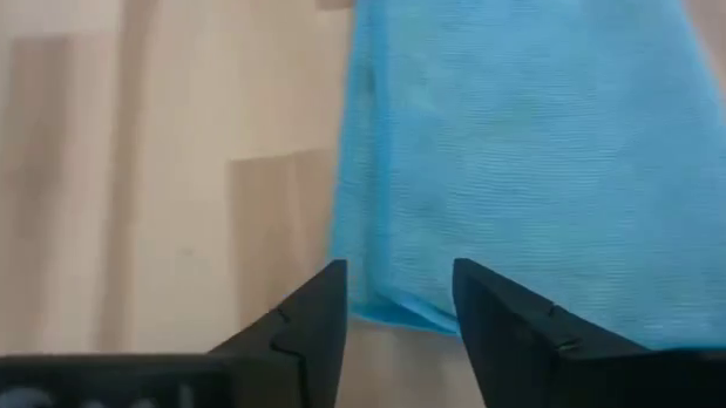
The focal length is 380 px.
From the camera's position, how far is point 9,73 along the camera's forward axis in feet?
0.50

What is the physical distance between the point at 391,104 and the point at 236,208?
72mm

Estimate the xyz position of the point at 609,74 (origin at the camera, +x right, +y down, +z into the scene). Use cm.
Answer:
(10.6, -5.6, 16.3)

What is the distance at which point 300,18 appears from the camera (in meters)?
0.17

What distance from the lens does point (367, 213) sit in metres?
0.14

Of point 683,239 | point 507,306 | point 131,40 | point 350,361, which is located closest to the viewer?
point 507,306

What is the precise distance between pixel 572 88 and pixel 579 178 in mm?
41

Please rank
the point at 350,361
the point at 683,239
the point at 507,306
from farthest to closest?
1. the point at 683,239
2. the point at 350,361
3. the point at 507,306

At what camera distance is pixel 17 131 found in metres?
0.14

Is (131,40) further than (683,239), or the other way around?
(131,40)

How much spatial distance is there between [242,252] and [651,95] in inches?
6.99

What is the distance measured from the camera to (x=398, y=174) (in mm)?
141

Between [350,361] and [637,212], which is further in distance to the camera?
[637,212]

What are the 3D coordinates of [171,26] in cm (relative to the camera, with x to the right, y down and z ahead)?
(-8.5, -7.9, 16.7)

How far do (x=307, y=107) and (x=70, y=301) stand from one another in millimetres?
105

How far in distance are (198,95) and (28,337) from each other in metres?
0.10

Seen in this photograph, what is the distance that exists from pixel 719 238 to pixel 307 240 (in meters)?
0.15

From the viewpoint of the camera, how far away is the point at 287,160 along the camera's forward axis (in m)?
0.14

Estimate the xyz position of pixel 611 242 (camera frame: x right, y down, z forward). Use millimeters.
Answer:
(90, 14, 136)

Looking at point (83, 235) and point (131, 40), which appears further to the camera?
point (131, 40)

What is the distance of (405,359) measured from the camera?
118mm

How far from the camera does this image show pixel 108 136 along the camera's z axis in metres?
0.14

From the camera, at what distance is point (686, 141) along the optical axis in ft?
0.50
